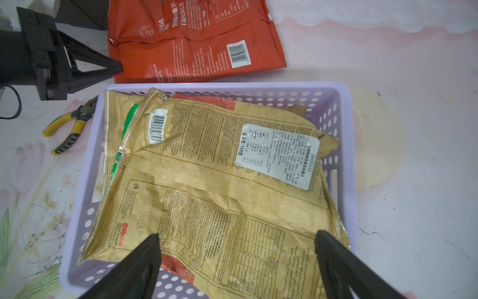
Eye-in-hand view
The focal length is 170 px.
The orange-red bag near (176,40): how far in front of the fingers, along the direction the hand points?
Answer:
29.8cm along the approach axis.
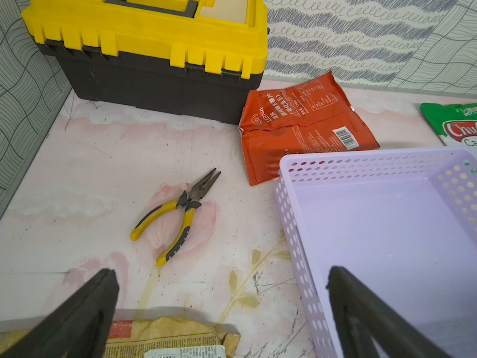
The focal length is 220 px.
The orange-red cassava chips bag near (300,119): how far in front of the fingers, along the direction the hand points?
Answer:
37.6cm along the approach axis.
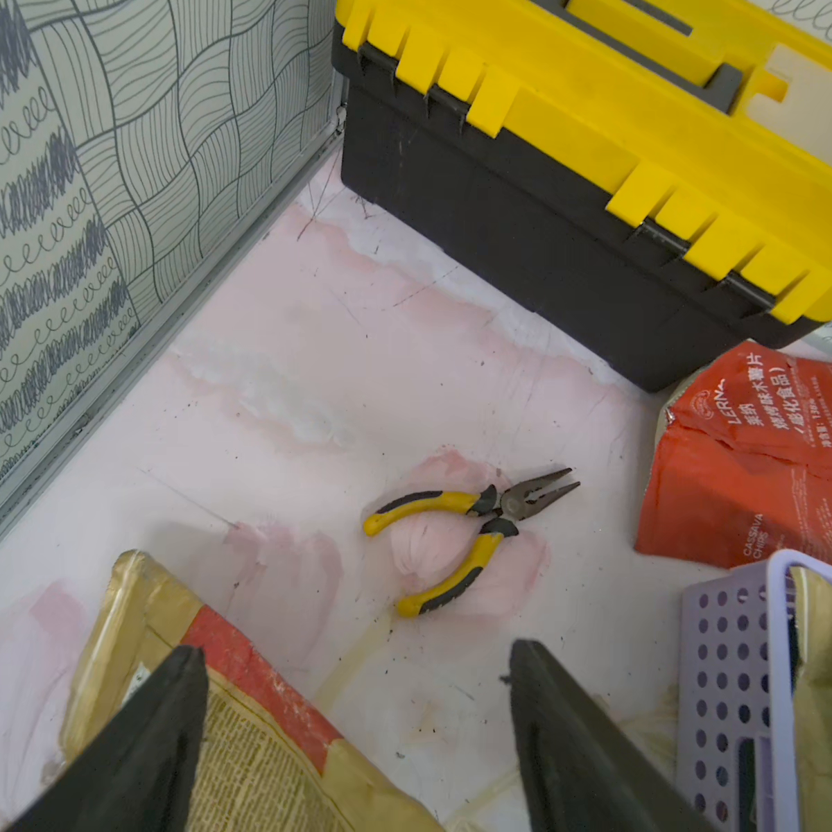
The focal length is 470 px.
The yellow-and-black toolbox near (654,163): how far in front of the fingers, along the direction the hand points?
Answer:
22.7cm along the approach axis.
